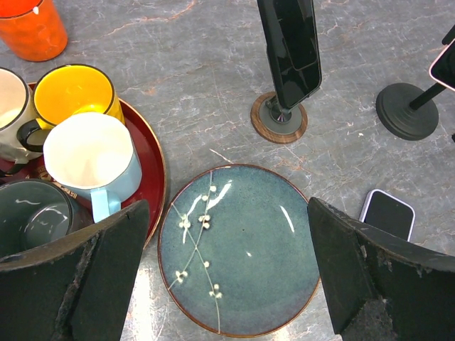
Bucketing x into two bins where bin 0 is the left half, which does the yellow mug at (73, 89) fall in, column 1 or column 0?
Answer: column 0
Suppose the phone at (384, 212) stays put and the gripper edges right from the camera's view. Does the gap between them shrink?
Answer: yes
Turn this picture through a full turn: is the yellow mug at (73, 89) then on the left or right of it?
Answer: left
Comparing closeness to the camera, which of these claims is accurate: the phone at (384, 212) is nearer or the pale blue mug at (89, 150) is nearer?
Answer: the pale blue mug is nearer
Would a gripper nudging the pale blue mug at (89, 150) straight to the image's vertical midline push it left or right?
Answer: right
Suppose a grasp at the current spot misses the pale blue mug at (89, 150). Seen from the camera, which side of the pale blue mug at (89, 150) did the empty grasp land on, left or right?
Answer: right
